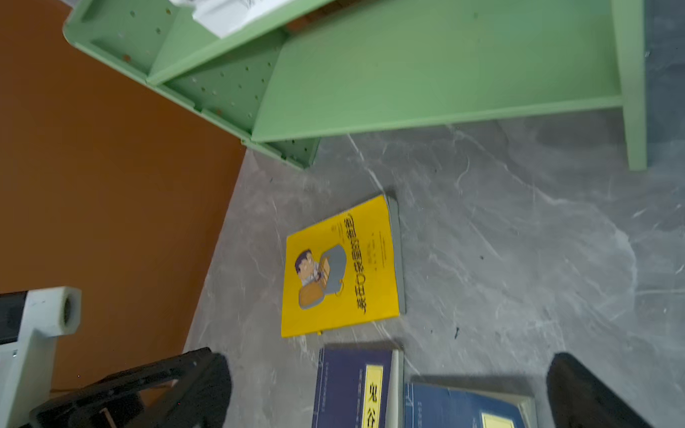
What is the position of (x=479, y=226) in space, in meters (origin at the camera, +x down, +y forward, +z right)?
(0.012, 0.372, 0.157)

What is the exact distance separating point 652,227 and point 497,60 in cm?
19.0

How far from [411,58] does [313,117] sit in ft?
0.50

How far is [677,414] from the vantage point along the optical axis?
0.23m

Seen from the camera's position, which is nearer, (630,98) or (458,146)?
(630,98)

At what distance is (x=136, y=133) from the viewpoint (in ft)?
2.38

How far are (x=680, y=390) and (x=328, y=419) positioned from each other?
0.35 m

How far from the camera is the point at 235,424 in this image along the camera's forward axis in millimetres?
564

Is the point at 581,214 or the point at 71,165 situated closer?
the point at 581,214

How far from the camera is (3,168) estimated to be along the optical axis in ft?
2.03

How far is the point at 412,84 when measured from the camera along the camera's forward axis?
1.096 ft

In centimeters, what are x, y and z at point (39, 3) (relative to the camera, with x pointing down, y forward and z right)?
(-35.1, 63.5, -52.7)

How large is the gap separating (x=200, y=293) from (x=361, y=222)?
49.4cm

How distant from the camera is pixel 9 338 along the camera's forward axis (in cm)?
25.6

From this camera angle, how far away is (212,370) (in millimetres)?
97

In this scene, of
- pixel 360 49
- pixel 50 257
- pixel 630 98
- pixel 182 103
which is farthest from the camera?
pixel 50 257

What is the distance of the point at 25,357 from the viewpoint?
25.1 centimetres

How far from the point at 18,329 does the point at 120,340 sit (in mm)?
520

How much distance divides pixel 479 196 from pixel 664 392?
220 millimetres

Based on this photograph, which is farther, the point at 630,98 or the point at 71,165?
the point at 71,165

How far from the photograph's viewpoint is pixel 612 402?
69 millimetres

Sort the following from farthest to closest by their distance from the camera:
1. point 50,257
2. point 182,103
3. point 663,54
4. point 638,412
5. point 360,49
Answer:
point 50,257 > point 182,103 > point 360,49 > point 663,54 > point 638,412

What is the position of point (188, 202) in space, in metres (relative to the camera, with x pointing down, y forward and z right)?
(-0.028, 0.788, -0.329)
